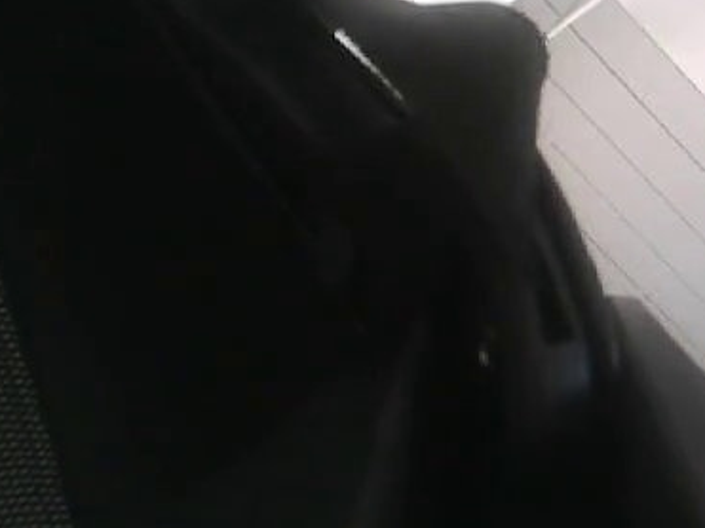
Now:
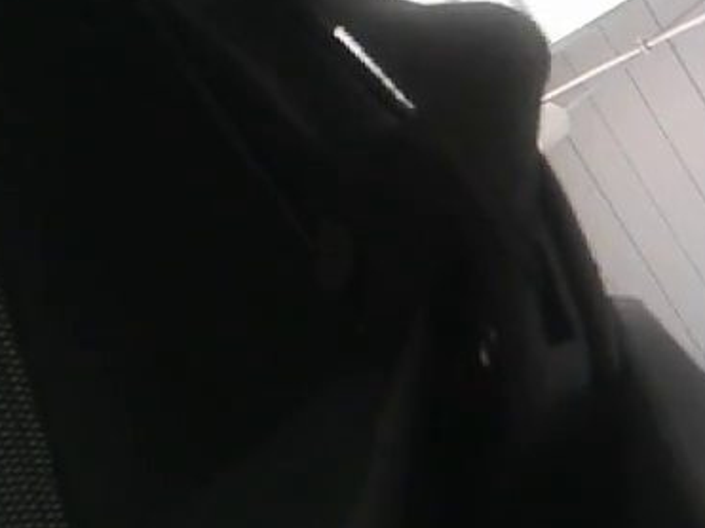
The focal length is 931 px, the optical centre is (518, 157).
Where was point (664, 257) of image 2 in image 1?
[613, 238]
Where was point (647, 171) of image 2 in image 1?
[579, 159]
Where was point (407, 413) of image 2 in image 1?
on the gripper
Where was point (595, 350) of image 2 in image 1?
on the gripper
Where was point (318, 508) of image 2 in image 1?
on the gripper
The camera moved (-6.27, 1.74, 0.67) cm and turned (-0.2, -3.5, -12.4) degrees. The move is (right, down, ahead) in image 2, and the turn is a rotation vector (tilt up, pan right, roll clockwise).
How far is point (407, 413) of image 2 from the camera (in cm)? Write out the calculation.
Same point in image 1: it moves with the camera, so can't triangulate
Depth by eye ≈ 9.0 cm
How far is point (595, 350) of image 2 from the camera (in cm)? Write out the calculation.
Same point in image 1: it moves with the camera, so can't triangulate
Depth by eye ≈ 10.8 cm
